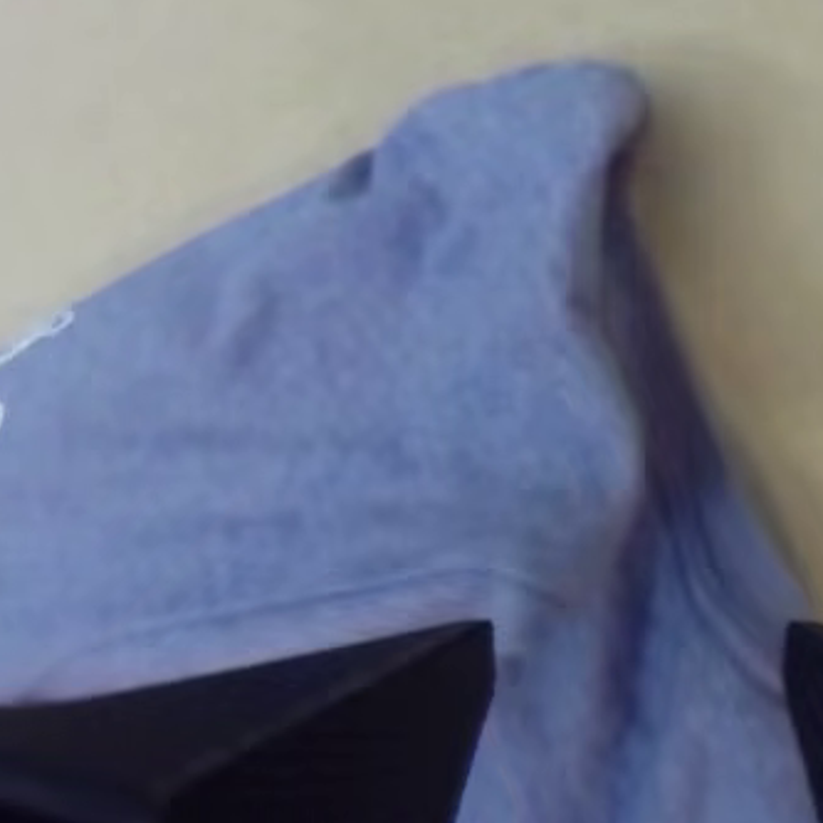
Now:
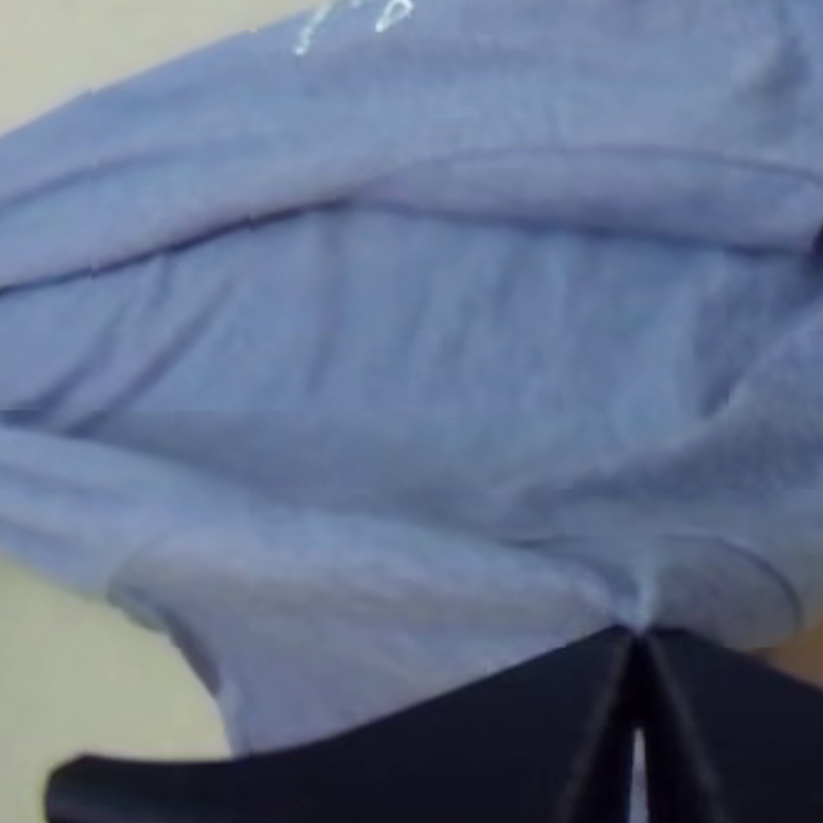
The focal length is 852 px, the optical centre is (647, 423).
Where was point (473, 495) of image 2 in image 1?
out of view
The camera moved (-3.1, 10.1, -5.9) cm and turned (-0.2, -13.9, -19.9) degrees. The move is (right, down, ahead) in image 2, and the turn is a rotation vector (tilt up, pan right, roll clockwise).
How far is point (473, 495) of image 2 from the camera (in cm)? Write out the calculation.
Same point in image 1: out of view, so can't triangulate
Depth by eye ≈ 24.3 cm
